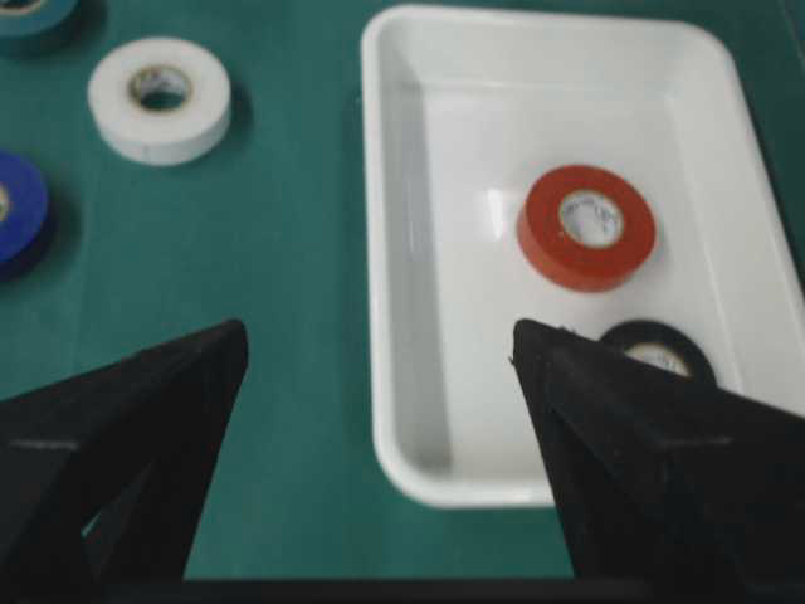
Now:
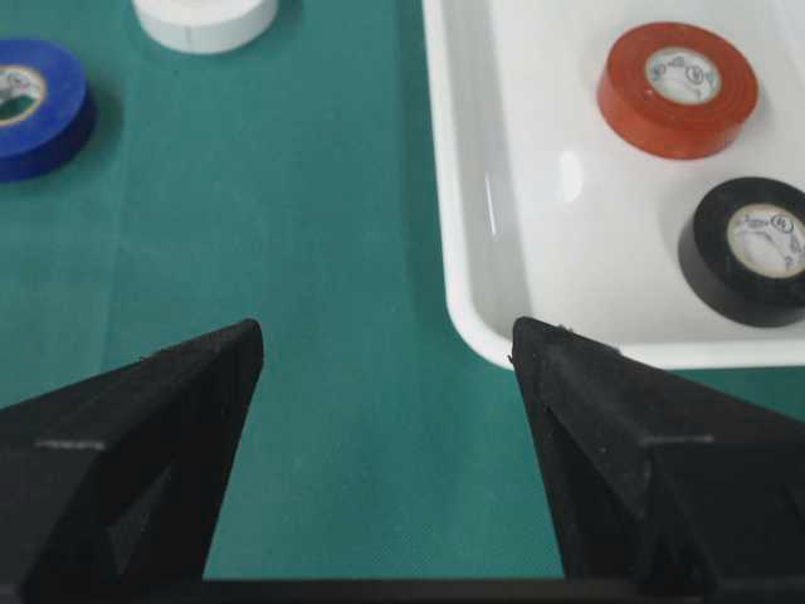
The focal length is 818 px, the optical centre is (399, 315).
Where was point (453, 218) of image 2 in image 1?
[383, 360]
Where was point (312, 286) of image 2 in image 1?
[254, 404]
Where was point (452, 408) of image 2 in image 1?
[374, 524]
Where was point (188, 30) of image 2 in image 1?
[146, 148]
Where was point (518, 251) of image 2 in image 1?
[440, 375]
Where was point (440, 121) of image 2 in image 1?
[376, 264]
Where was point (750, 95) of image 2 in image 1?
[648, 238]
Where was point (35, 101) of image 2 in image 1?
[2, 215]
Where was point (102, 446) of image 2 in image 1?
on the gripper
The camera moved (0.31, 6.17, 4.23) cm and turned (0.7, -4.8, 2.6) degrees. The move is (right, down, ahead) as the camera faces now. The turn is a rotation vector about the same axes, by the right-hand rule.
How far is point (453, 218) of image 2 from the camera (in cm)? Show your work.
Match in image 1: (383, 360)
Lens distortion: small
Corrected for the turn = (383, 360) rotated by (-0.7, 4.8, -2.6) degrees = (454, 369)
Parallax in y = 369 - 218 = 151 px
Pixels from centre = 369 - 315 = 54 px
Depth = (focal length × move down - pixels from centre × move ahead) / parallax = (818 × 6.17 - 54 × 4.23) / 151 = (5047.06 - 228.42) / 151 = 4818.64 / 151 = 31.9 cm
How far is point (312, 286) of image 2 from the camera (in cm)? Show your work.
Match in image 1: (254, 404)
Lens distortion: small
Corrected for the turn = (254, 404) rotated by (-0.7, 4.8, -2.6) degrees = (328, 418)
Parallax in y = 418 - 286 = 132 px
Pixels from centre = 418 - 315 = 103 px
Depth = (focal length × move down - pixels from centre × move ahead) / parallax = (818 × 6.17 - 103 × 4.23) / 132 = (5047.06 - 435.69) / 132 = 4611.37 / 132 = 34.9 cm
